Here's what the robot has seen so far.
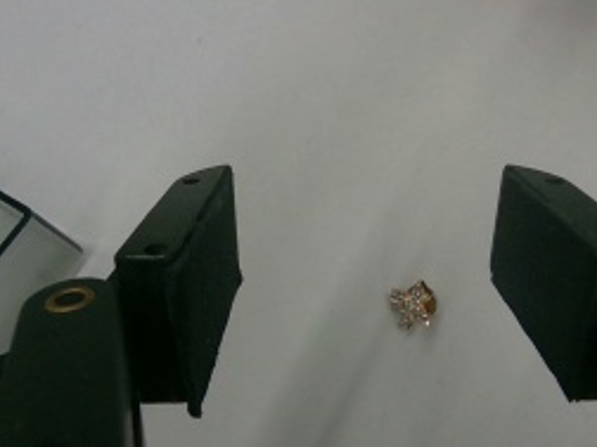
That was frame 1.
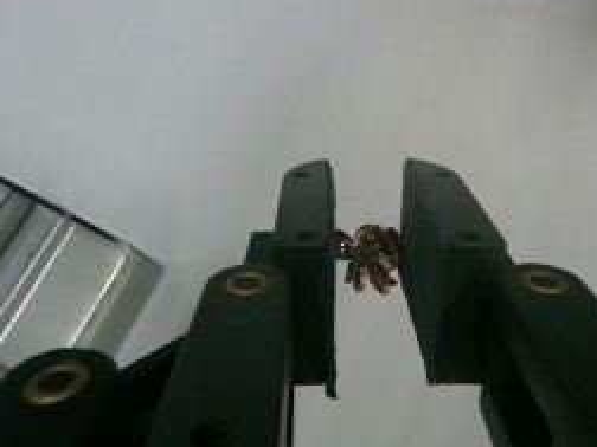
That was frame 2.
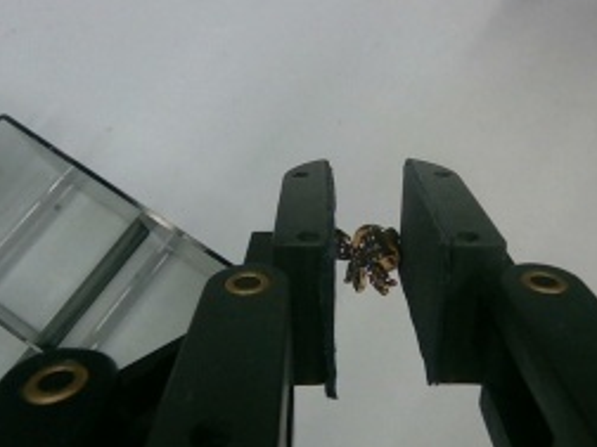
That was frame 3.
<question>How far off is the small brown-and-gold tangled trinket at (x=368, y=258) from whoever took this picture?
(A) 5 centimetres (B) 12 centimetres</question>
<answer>B</answer>
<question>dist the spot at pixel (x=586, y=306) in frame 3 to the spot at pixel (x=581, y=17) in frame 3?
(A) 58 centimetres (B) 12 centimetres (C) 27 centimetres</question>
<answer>C</answer>
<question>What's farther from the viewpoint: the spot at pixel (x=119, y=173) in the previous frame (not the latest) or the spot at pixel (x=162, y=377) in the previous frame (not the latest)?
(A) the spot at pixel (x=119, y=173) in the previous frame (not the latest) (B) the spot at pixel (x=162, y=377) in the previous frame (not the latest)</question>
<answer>A</answer>
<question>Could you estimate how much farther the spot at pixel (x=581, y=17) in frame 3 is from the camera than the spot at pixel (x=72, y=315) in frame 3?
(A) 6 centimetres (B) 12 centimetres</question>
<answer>A</answer>
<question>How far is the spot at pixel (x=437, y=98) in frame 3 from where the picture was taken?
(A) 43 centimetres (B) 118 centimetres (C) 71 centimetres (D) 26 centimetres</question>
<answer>D</answer>
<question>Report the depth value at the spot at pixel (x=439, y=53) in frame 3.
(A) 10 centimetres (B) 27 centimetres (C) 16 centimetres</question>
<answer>B</answer>
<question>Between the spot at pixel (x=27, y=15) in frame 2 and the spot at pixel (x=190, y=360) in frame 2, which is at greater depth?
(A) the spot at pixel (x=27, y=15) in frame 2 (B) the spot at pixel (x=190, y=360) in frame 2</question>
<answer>A</answer>
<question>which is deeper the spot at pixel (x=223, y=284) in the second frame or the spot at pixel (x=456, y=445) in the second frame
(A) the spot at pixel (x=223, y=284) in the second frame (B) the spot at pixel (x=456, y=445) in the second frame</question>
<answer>B</answer>
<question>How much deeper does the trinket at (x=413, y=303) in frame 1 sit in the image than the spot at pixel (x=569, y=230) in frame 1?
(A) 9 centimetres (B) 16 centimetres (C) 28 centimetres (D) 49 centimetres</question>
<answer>A</answer>
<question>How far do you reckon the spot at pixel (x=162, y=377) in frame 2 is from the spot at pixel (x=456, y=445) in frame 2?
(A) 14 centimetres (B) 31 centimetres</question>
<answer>A</answer>
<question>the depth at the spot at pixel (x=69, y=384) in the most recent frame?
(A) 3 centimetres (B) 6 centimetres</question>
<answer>B</answer>
